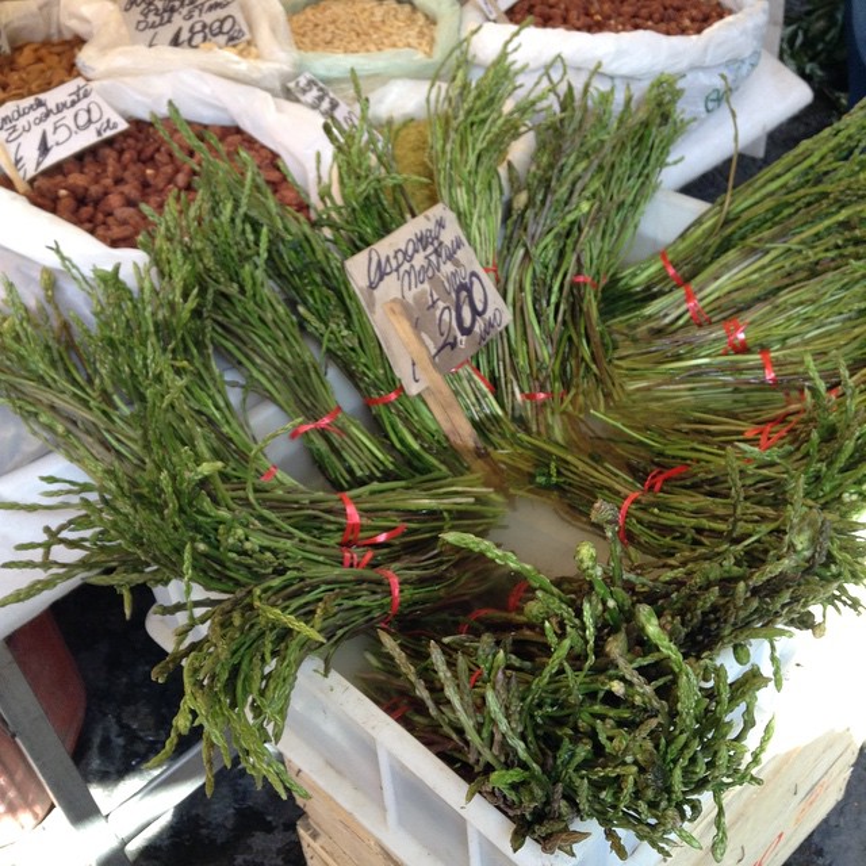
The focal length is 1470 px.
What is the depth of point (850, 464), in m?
1.06
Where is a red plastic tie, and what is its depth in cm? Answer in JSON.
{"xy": [689, 292], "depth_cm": 132.6}
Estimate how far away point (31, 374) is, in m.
1.13
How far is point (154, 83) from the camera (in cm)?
142.6
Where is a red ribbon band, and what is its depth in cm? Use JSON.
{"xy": [648, 487], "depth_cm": 119.0}
